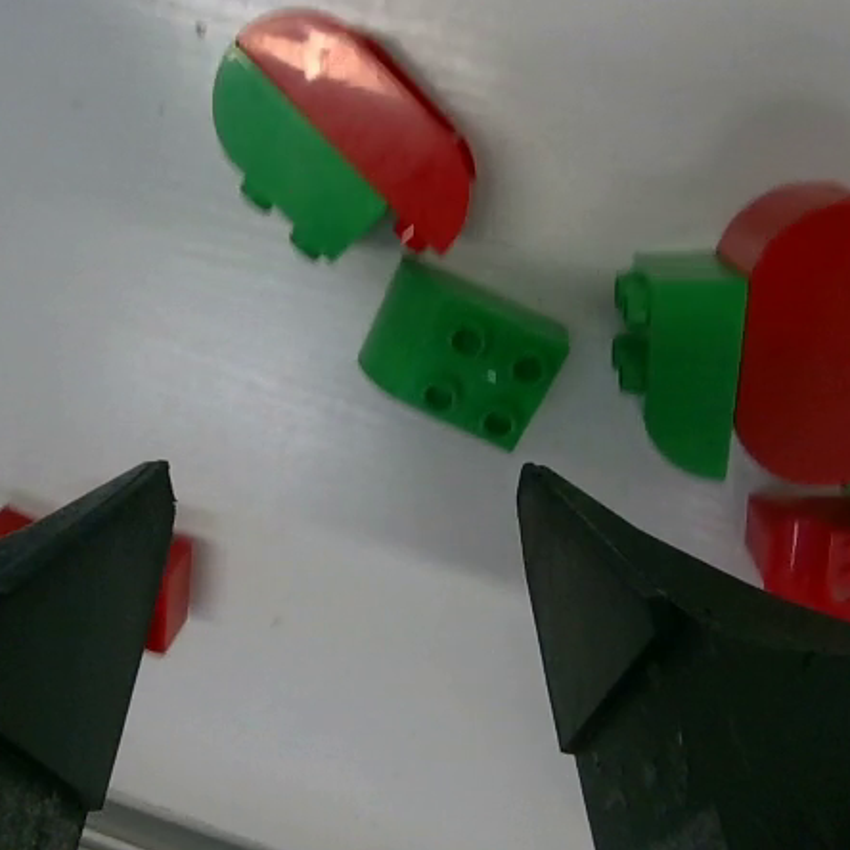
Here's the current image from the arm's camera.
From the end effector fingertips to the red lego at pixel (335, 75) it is 84 mm.
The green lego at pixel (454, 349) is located 50 mm from the end effector's fingertips.
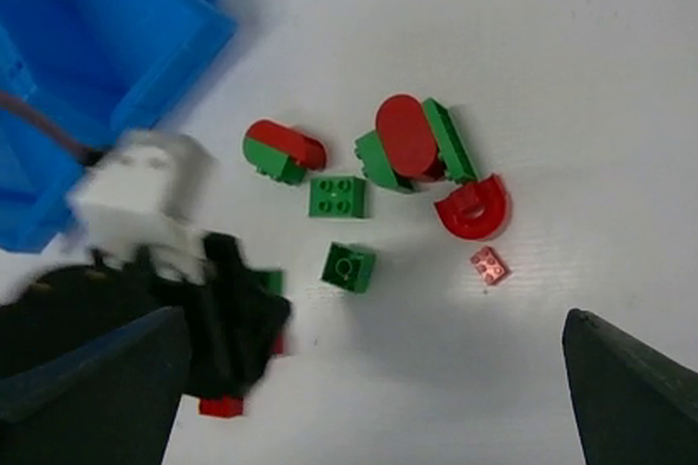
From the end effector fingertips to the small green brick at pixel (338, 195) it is 368 mm.
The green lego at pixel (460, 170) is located 320 mm from the end effector's fingertips.
